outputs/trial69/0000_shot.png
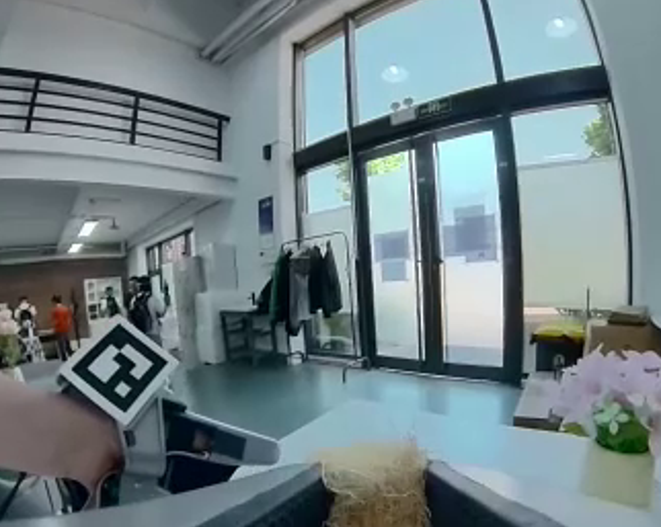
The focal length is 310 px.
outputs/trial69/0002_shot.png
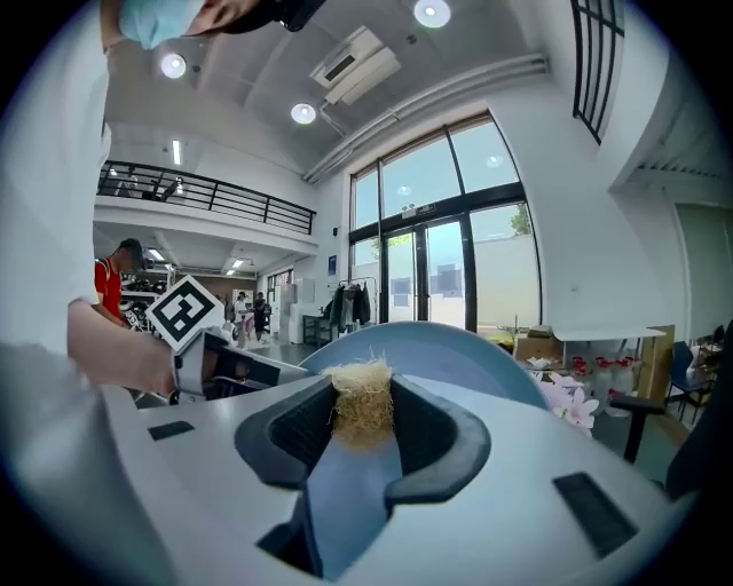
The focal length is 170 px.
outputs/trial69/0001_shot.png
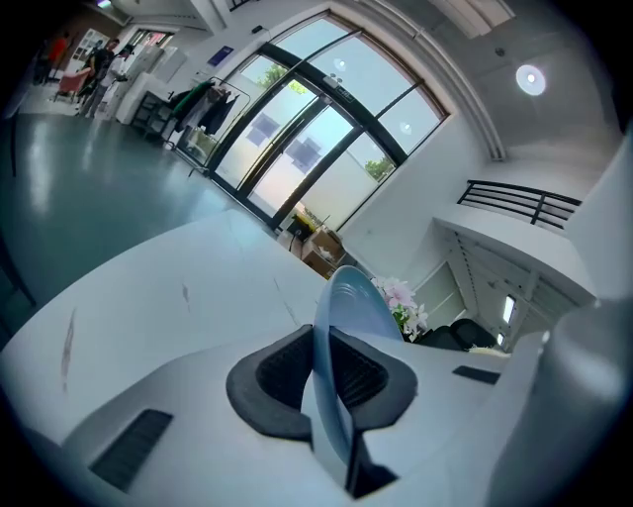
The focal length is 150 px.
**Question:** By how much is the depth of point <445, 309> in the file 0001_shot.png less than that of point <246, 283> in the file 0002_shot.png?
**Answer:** 2.76m

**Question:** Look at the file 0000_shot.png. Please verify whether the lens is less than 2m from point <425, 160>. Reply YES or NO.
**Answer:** NO

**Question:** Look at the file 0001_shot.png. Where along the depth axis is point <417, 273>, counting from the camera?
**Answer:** 2.92m

